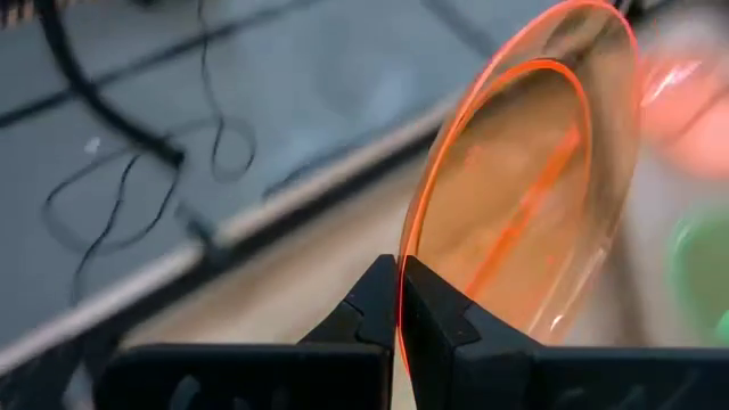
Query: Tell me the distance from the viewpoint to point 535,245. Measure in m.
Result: 0.173 m.
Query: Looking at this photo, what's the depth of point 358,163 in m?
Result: 0.384 m.
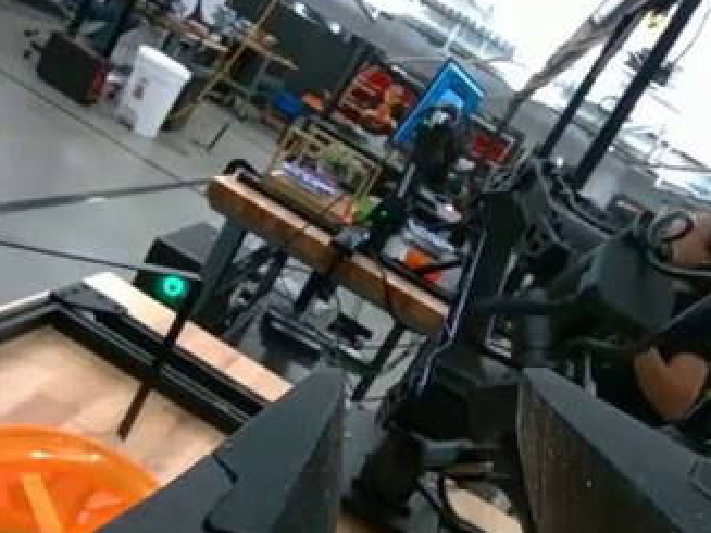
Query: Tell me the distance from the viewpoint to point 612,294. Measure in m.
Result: 0.463 m.
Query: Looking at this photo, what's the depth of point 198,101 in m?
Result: 4.988 m.
